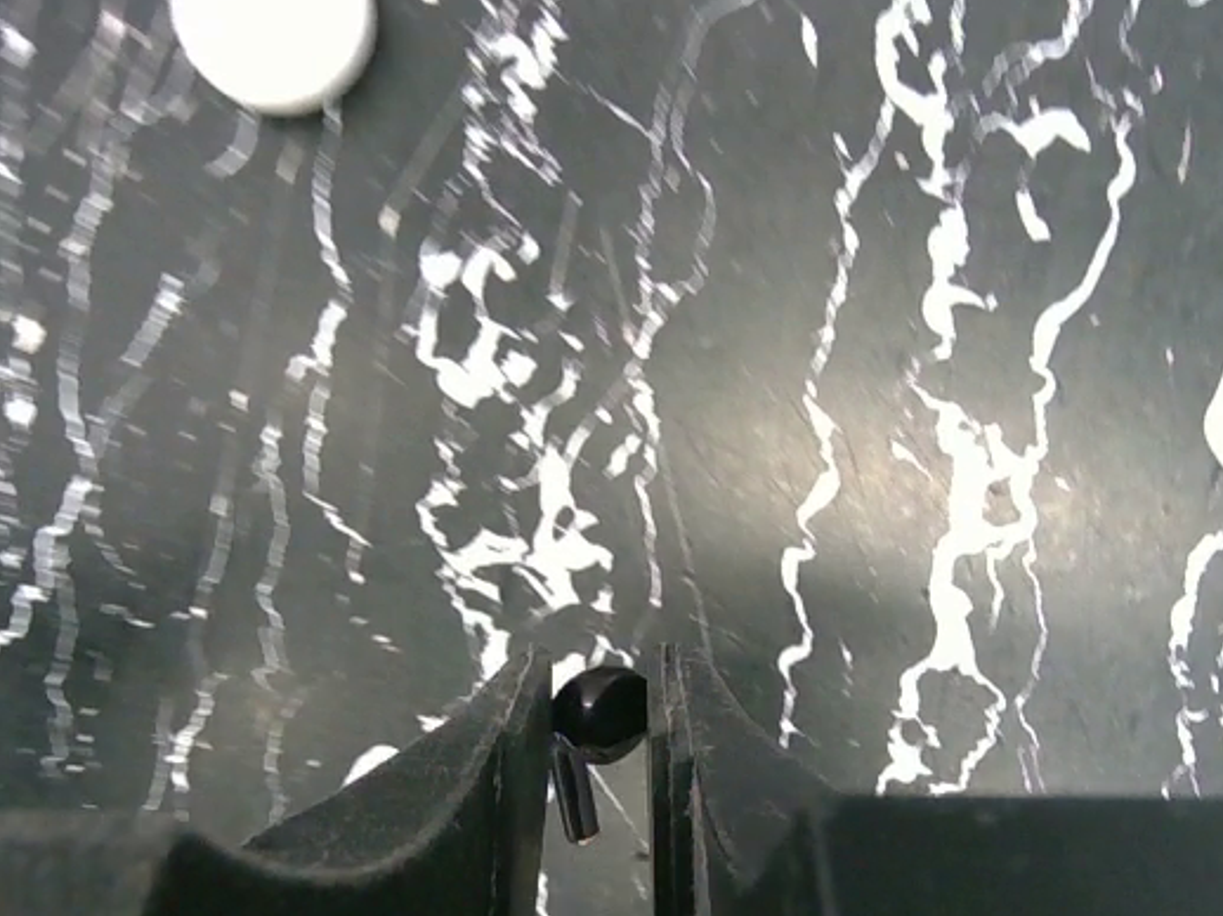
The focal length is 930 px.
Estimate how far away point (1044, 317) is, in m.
0.22
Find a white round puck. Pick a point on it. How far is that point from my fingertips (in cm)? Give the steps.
Where the fingertips would meet: pixel (602, 661), depth ≈ 14.9 cm
White round puck: pixel (282, 46), depth ≈ 23.2 cm
Ahead = object depth − fingertip depth = 23.2 − 14.9 = 8.3 cm
Right of the fingertips ≈ -8.6 cm
Down from the fingertips ≈ -14.6 cm
Straight-line distance = √(ahead² + right² + down²) = √(8.3² + (-8.6)² + (-14.6)²) = 18.9 cm
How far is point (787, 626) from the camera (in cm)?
22.8
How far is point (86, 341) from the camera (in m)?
0.26
